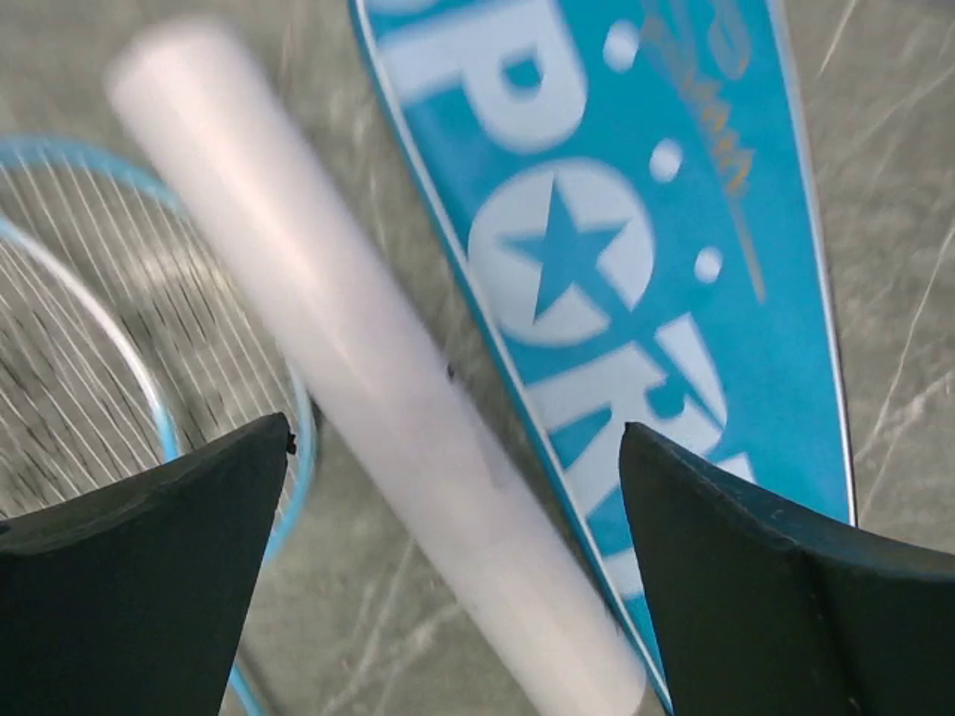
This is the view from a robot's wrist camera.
How far are you from the white tube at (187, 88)? Measure from the fingertips. Give it in cm.

18.6cm.

